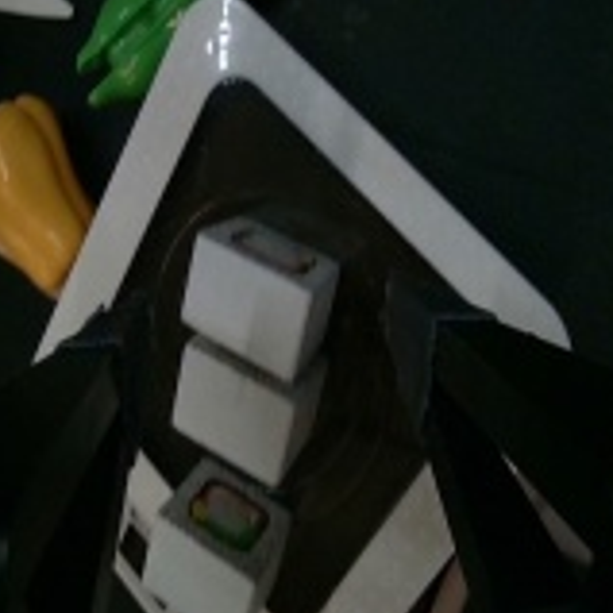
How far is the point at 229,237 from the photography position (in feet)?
0.634

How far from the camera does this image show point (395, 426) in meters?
0.221

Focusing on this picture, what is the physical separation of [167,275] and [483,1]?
141 mm

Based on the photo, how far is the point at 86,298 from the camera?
25.0cm

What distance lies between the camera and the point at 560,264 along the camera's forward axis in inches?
8.98

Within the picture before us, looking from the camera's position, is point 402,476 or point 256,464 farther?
point 402,476

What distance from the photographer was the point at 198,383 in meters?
0.191

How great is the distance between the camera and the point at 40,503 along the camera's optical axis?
7.7 cm

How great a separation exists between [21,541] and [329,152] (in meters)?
0.157

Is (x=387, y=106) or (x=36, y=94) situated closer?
(x=387, y=106)

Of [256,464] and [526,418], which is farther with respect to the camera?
[256,464]

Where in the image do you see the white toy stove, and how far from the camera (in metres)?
[325,217], 0.216 metres

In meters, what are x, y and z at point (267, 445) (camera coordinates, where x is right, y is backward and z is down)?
(-0.012, -0.188, 0.032)

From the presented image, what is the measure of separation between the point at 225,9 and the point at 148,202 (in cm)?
6.4

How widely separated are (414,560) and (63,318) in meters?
0.160

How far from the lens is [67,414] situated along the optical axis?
8.9 centimetres

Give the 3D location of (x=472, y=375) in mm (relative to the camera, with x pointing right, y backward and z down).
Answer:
(28, -109, 9)

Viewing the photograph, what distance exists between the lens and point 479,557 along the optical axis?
11.3 centimetres
